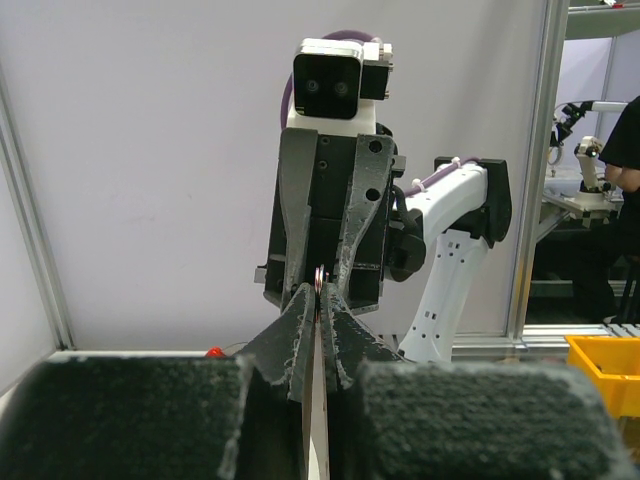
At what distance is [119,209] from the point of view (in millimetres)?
796

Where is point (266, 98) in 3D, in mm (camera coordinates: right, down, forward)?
(-97, -262, 705)

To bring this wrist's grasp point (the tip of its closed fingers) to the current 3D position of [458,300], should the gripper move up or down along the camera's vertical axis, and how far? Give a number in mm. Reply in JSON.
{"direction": "down", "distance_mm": 58}

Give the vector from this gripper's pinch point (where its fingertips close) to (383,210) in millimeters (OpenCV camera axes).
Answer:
(37, -38, 80)

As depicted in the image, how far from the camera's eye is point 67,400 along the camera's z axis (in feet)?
0.106

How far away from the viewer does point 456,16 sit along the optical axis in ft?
2.153

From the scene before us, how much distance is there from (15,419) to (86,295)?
98.3cm

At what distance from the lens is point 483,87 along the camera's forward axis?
0.690 meters

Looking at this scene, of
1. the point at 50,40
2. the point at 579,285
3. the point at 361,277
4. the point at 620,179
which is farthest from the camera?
the point at 579,285

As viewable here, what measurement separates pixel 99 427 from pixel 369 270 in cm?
20.1

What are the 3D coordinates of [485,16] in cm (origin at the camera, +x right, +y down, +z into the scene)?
(27.9, -38.4, 65.4)

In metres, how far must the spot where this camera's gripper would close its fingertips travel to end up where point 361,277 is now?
0.080

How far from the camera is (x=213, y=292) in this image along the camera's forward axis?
0.843 m

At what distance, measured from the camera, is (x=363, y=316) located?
0.862 meters

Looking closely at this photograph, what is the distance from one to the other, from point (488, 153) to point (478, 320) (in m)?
0.355

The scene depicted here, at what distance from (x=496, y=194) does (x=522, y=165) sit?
0.279m

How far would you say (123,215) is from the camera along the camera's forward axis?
31.52 inches

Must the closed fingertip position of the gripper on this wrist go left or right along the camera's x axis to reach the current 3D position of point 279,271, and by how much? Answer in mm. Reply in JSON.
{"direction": "left", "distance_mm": 24}

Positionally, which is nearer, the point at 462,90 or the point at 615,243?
the point at 462,90

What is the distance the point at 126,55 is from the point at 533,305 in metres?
2.281

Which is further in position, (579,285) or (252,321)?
(579,285)

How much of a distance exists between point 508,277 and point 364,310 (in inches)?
27.14

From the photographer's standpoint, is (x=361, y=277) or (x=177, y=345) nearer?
(x=361, y=277)

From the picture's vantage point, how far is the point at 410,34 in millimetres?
667

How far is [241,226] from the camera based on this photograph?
2.589ft

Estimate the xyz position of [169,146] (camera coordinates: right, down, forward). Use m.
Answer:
(-0.288, -0.186, 0.745)

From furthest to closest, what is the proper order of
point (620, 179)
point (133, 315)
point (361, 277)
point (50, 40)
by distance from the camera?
1. point (620, 179)
2. point (133, 315)
3. point (50, 40)
4. point (361, 277)
